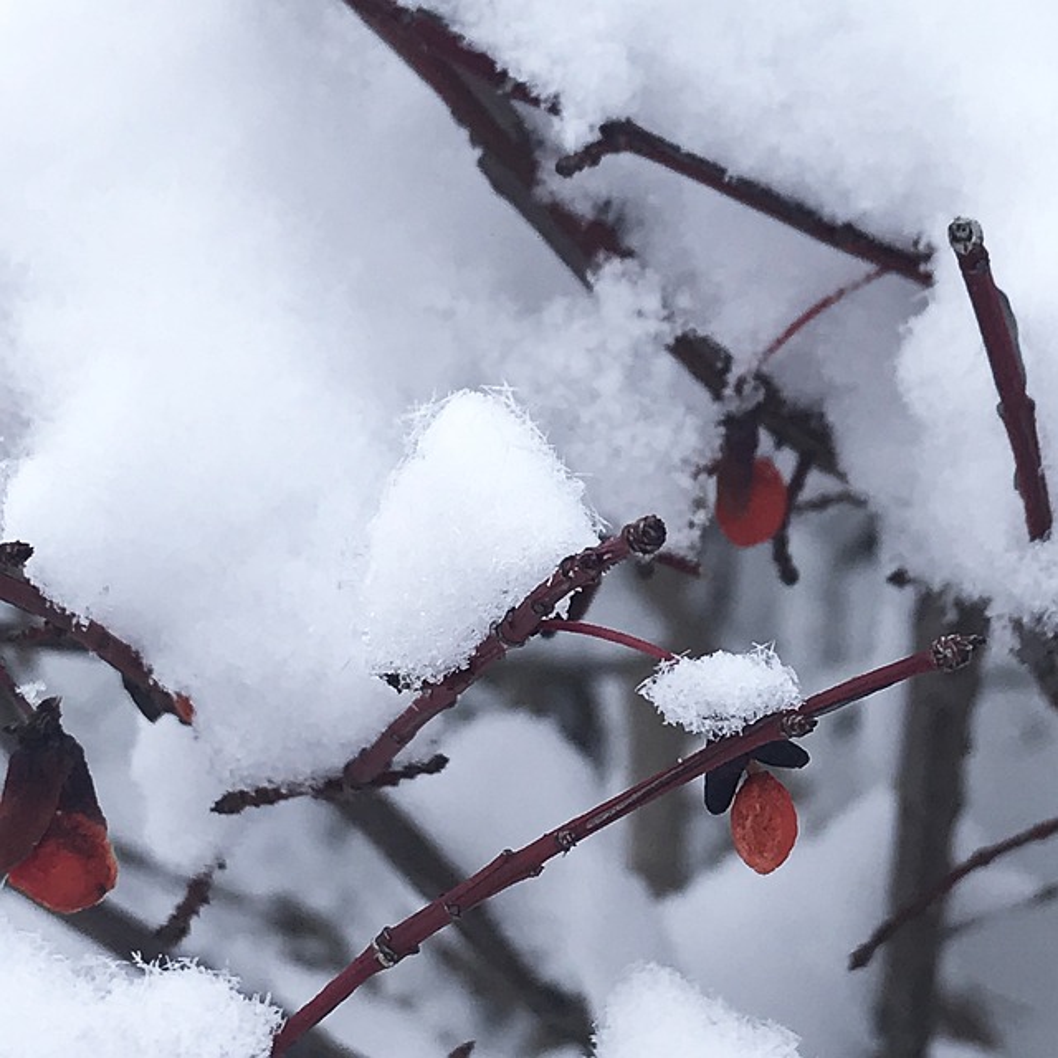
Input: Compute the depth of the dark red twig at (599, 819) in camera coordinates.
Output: I'd estimate 11 centimetres.
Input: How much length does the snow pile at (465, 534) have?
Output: Estimated 2 centimetres.
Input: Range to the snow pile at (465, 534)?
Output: The snow pile at (465, 534) sits about 11 centimetres away.
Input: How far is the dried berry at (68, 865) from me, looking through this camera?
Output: Depth: 12 centimetres.
